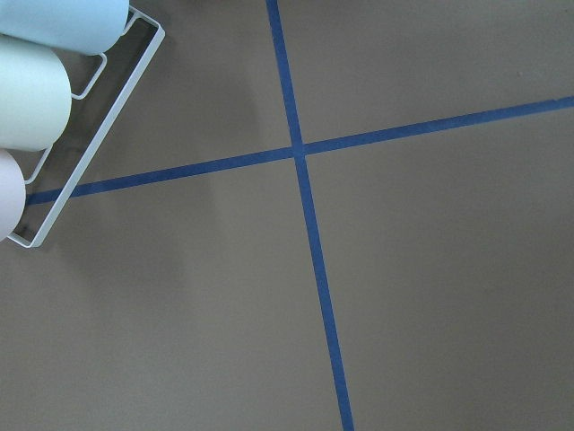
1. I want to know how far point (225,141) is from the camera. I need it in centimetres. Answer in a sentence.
Point (225,141) sits about 37.6 centimetres away.
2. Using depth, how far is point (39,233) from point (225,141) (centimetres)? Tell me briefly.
Straight line: 18.3 centimetres.
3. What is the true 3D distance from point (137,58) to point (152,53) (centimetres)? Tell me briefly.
About 1.4 centimetres, straight-line.
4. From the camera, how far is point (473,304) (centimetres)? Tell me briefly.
Roughly 37.4 centimetres from the viewpoint.
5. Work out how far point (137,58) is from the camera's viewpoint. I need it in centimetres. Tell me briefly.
Looks like 37.4 centimetres.
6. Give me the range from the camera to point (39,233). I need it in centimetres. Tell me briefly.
About 36.8 centimetres from the camera.
